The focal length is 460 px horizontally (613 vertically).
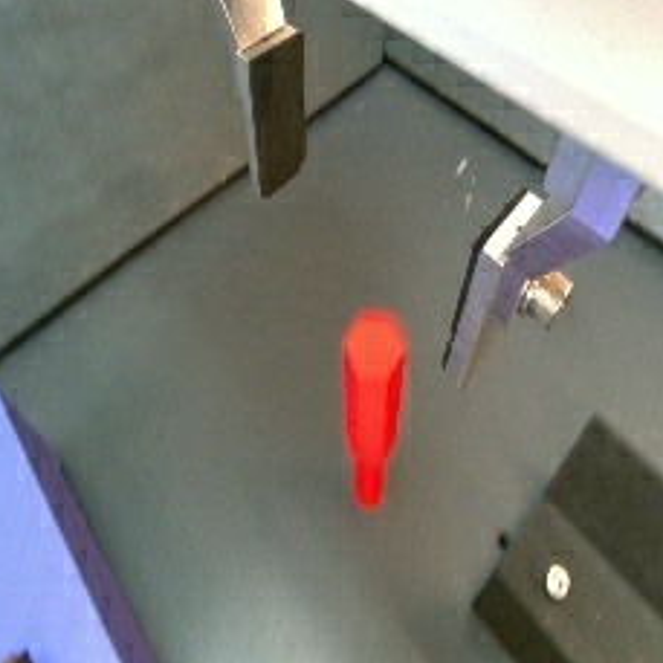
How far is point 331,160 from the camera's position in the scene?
1.211ft

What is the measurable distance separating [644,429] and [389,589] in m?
0.161

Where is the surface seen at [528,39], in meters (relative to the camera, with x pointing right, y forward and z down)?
(0.029, 0.067, -0.032)

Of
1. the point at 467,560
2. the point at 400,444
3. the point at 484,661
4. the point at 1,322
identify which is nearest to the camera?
the point at 484,661

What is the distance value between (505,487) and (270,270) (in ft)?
0.596

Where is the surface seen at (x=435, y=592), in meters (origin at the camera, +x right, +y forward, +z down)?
(0.051, 0.217, 0.095)

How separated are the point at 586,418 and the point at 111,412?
0.911 ft

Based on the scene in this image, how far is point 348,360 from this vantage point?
0.531 ft

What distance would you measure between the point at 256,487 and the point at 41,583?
102mm

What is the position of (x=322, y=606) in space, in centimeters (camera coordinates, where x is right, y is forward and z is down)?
(-0.4, 21.6, 10.0)

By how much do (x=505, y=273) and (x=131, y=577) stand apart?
0.691ft

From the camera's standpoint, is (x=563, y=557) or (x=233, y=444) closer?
(x=563, y=557)

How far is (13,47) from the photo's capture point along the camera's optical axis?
283 mm

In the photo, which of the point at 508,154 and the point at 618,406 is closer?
the point at 618,406

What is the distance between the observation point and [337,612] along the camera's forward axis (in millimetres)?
215

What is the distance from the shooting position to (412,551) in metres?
0.226

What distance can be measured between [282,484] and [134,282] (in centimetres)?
15.8

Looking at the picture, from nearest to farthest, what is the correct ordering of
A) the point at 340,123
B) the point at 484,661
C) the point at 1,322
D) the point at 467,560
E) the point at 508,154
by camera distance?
the point at 484,661 → the point at 467,560 → the point at 1,322 → the point at 508,154 → the point at 340,123

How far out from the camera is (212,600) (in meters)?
0.219

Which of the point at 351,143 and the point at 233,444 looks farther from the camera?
the point at 351,143

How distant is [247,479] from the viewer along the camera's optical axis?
24.8cm

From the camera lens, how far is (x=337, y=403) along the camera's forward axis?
0.267 metres

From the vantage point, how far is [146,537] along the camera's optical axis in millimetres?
234
